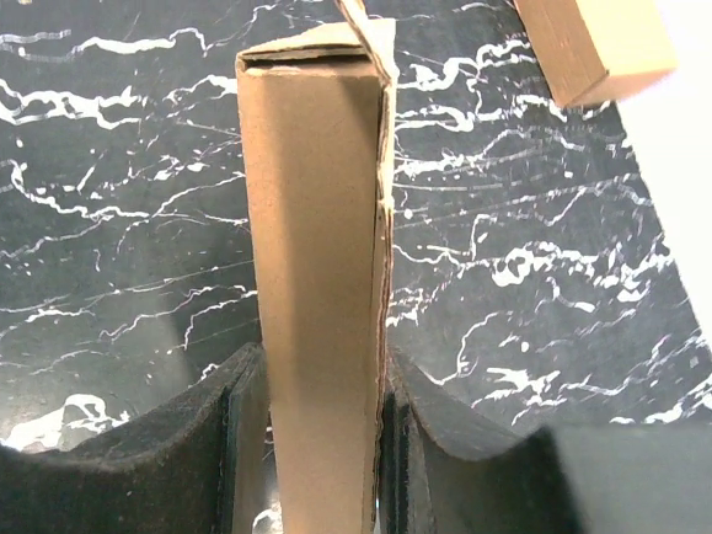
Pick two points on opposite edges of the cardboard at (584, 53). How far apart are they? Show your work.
Real span ≈ 11.6 cm
Opposite edges: (536, 53), (674, 53)
Apparent span = 674 - 536 = 138 px
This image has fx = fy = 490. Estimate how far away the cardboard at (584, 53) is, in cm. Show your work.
Depth = focal length · real span / apparent span = 490 · 11.6 / 138 = 41.2 cm
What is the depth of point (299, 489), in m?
0.156
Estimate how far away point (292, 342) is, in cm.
12.7
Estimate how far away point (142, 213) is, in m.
0.302
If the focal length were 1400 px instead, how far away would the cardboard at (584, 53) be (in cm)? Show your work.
Depth = focal length · real span / apparent span = 1400 · 11.6 / 138 = 117.7 cm
